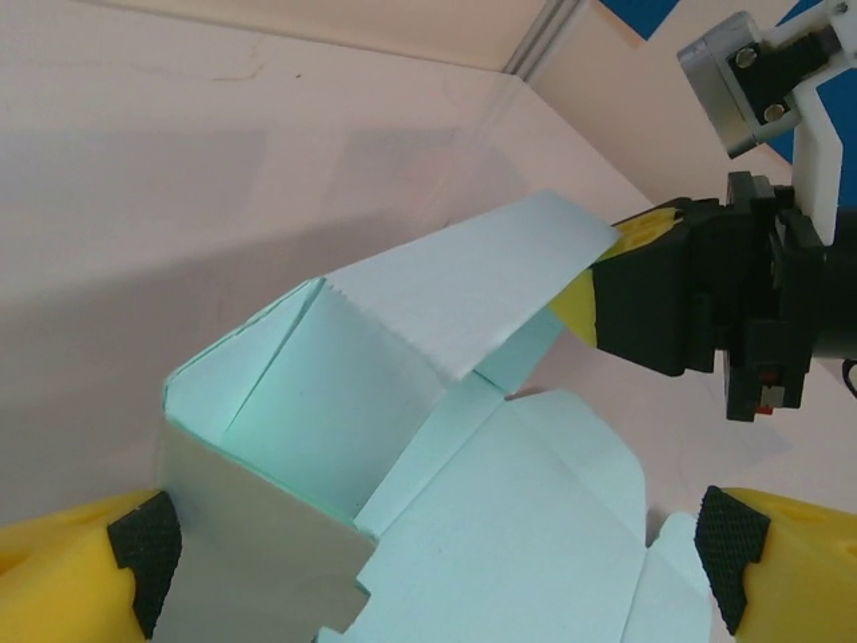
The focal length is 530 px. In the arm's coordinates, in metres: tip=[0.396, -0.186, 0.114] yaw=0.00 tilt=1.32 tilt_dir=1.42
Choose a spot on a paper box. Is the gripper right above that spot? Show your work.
Paper box: pixel (442, 536)
Where the gripper would land: below the image
Error right in the image: about 0.058 m
Error up in the image: about 0.051 m
Image right, in the arm's axes = (cos(yaw), sin(yaw)) = (cos(0.00), sin(0.00)) = (1.000, 0.000)
Image up, in the arm's axes = (-sin(yaw), cos(yaw)) = (0.000, 1.000)
Move = error right * image right + error up * image up = 0.058 * (1.000, 0.000) + 0.051 * (0.000, 1.000) = (0.058, 0.051) m
New position = tip + move = (0.396, -0.186) + (0.058, 0.051) = (0.454, -0.135) m
Distance to move = sqrt(0.058^2 + 0.051^2) = 0.077 m
Lined up (within 0.02 m)? 0.077 >= 0.02, so no
